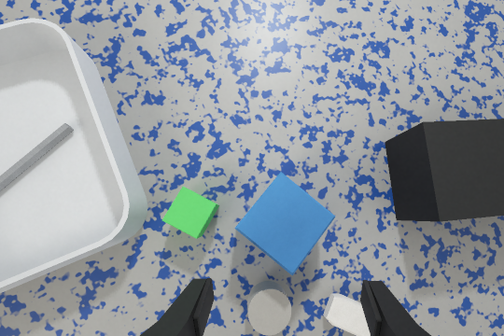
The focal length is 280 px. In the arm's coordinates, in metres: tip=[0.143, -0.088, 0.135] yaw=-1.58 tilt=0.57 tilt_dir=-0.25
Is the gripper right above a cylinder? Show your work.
Cylinder: pixel (269, 308)
Going straight down, the gripper lands at: (273, 265)
Error right in the image ≈ -0.005 m
Error up in the image ≈ -0.022 m
Image right, in the arm's axes = (cos(yaw), sin(yaw)) = (cos(-1.58), sin(-1.58)) = (-0.009, -1.000)
Image up, in the arm's axes = (-sin(yaw), cos(yaw)) = (1.000, -0.009)
Move = error right × image right + error up × image up = -0.005 × (-0.009, -1.000) + (-0.022) × (1.000, -0.009) = (-0.022, 0.005) m
Goal = tip + move = (0.143, -0.088) + (-0.022, 0.005) = (0.121, -0.083) m
Length of the move = √((-0.022)² + 0.005²) = 0.023 m
Lined up (within 0.02 m)? 0.023 ≥ 0.02, so no
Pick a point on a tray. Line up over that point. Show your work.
Tray: pixel (63, 177)
Going straight down, the gripper lands at: (273, 265)
Error right in the image ≈ -0.143 m
Error up in the image ≈ 0.059 m
Image right, in the arm's axes = (cos(yaw), sin(yaw)) = (cos(-1.58), sin(-1.58)) = (-0.009, -1.000)
Image up, in the arm's axes = (-sin(yaw), cos(yaw)) = (1.000, -0.009)
Move = error right × image right + error up × image up = -0.143 × (-0.009, -1.000) + 0.059 × (1.000, -0.009) = (0.060, 0.142) m
Goal = tip + move = (0.143, -0.088) + (0.060, 0.142) = (0.203, 0.054) m
Length of the move = √(0.060² + 0.142²) = 0.154 m
Lined up before the move (within 0.02 m)? 0.154 ≥ 0.02, so no
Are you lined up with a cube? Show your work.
Cube: pixel (286, 223)
Going straight down, the gripper lands at: (273, 265)
Error right in the image ≈ 0.003 m
Error up in the image ≈ 0.030 m
Image right, in the arm's axes = (cos(yaw), sin(yaw)) = (cos(-1.58), sin(-1.58)) = (-0.009, -1.000)
Image up, in the arm's axes = (-sin(yaw), cos(yaw)) = (1.000, -0.009)
Move = error right × image right + error up × image up = 0.003 × (-0.009, -1.000) + 0.030 × (1.000, -0.009) = (0.030, -0.003) m
Goal = tip + move = (0.143, -0.088) + (0.030, -0.003) = (0.173, -0.091) m
Length of the move = √(0.030² + (-0.003)²) = 0.030 m
Lined up (within 0.02 m)? 0.030 ≥ 0.02, so no
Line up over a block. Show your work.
Block: pixel (190, 213)
Going straight down, the gripper lands at: (273, 265)
Error right in the image ≈ -0.054 m
Error up in the image ≈ 0.036 m
Image right, in the arm's axes = (cos(yaw), sin(yaw)) = (cos(-1.58), sin(-1.58)) = (-0.009, -1.000)
Image up, in the arm's axes = (-sin(yaw), cos(yaw)) = (1.000, -0.009)
Move = error right × image right + error up × image up = -0.054 × (-0.009, -1.000) + 0.036 × (1.000, -0.009) = (0.036, 0.054) m
Goal = tip + move = (0.143, -0.088) + (0.036, 0.054) = (0.179, -0.034) m
Length of the move = √(0.036² + 0.054²) = 0.065 m
Lined up before the move (within 0.02 m)? 0.065 ≥ 0.02, so no
